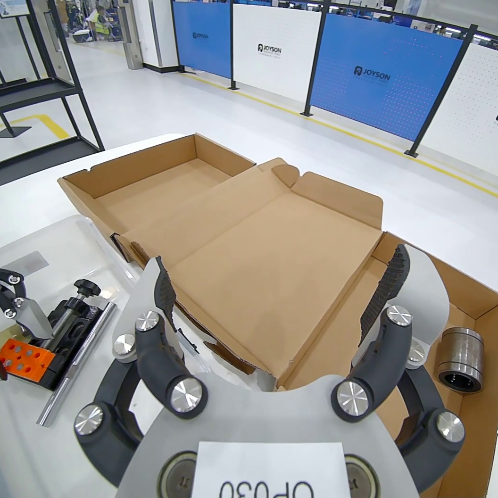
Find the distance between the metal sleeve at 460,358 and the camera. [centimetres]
27.4 cm.

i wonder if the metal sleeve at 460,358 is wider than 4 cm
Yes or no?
Yes.

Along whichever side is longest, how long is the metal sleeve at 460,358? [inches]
3.3 in.

